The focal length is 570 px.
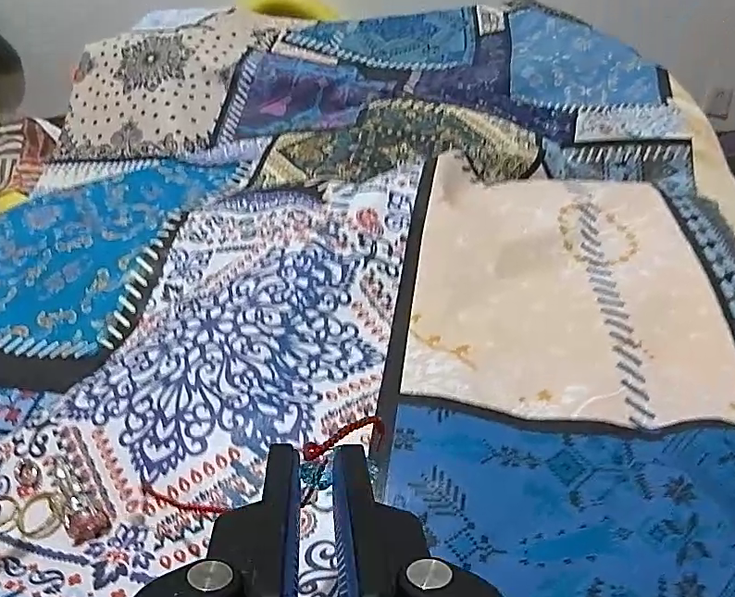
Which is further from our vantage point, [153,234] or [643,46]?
[643,46]

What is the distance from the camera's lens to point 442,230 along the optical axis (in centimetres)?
29.7

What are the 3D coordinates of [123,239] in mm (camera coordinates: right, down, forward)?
(-165, -42, 363)

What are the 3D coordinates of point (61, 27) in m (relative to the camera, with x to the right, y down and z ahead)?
(-0.889, -0.832, 1.399)

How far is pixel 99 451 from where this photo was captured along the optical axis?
19.3 centimetres

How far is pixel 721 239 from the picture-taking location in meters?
0.31

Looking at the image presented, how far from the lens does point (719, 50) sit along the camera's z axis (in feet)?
4.19

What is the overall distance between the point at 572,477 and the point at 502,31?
69.1 cm

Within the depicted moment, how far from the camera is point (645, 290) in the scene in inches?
10.78

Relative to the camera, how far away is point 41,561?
156mm

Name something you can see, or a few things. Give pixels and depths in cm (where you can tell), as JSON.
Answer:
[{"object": "red cord necklace", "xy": [342, 439]}, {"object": "cloth", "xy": [185, 502], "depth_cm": 17.8}, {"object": "rings", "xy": [31, 512]}]

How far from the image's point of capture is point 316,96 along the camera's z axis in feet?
2.16

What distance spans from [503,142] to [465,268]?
0.810 feet

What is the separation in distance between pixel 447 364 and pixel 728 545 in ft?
0.43

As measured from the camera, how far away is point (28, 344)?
303mm

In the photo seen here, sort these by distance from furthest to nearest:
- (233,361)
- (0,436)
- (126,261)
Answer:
(126,261) > (0,436) > (233,361)

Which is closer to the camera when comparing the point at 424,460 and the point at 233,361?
the point at 424,460

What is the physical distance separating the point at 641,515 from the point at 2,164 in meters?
1.17
